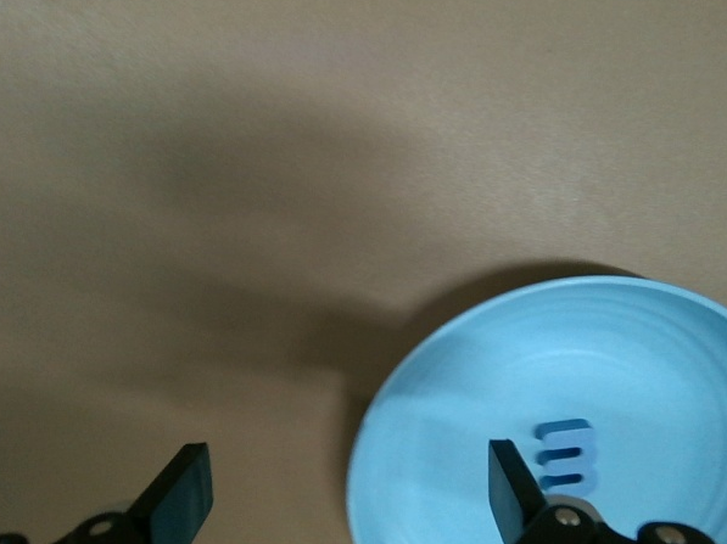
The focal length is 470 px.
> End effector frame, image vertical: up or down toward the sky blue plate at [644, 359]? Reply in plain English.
Pointing the TCP at the sky blue plate means moving it in the image up.
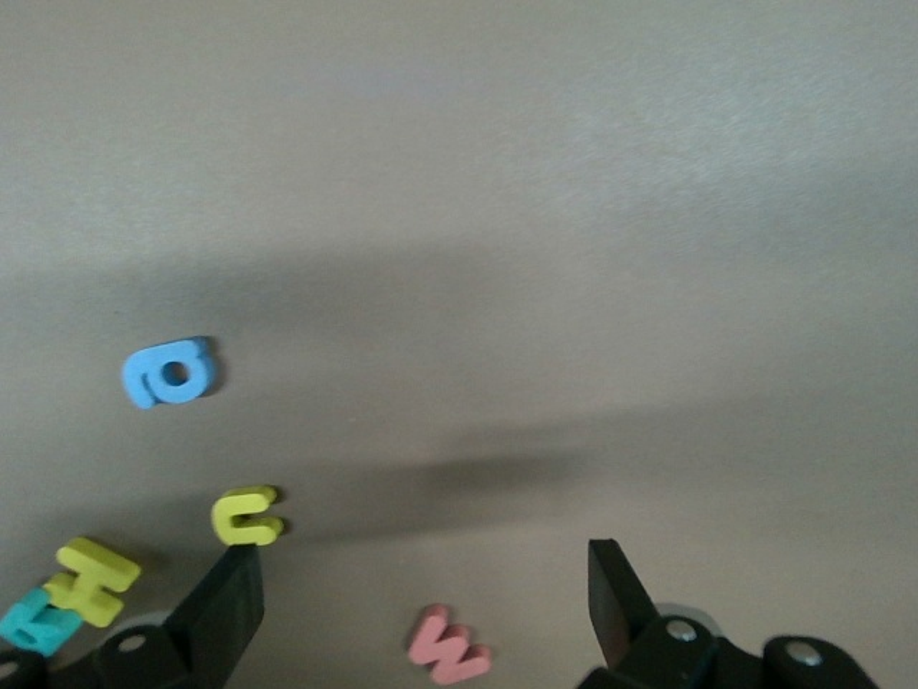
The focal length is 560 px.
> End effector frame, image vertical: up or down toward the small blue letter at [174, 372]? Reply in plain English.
Pointing the TCP at the small blue letter at [174, 372] means moving it in the image up.
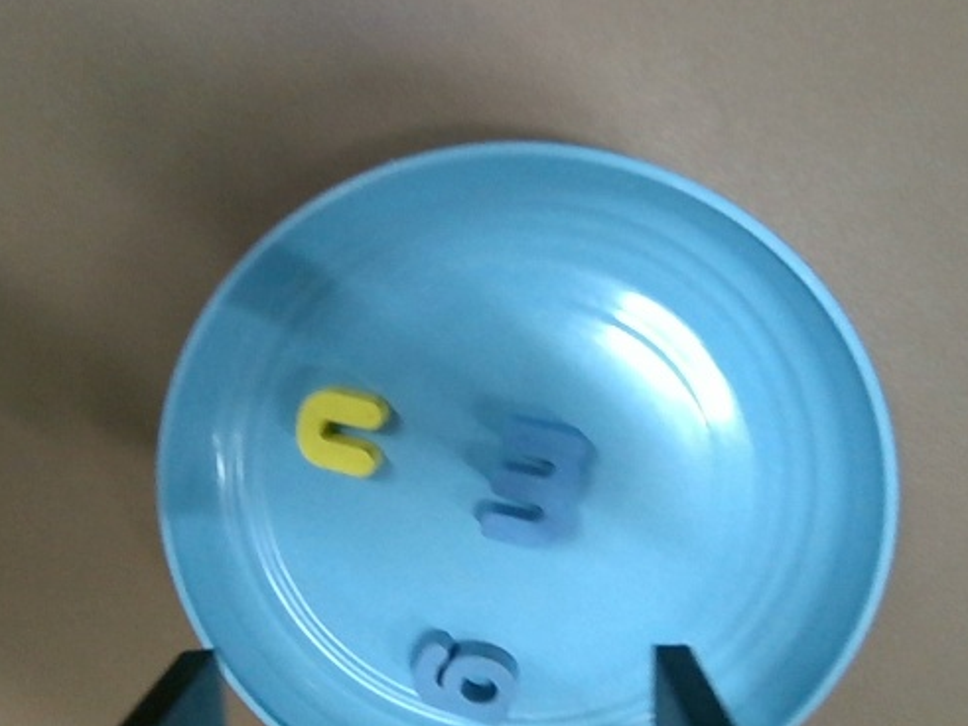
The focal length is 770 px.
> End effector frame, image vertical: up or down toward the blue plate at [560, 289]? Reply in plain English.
Pointing the TCP at the blue plate means moving it in the image up.
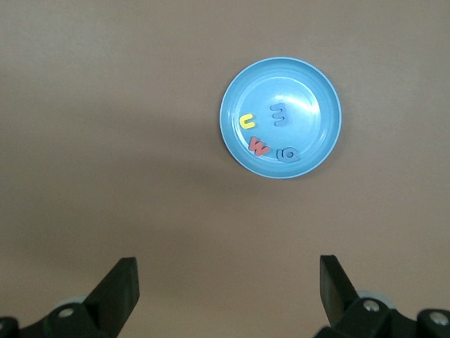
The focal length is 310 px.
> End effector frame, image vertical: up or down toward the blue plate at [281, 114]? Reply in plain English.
Pointing the TCP at the blue plate means moving it in the image up.
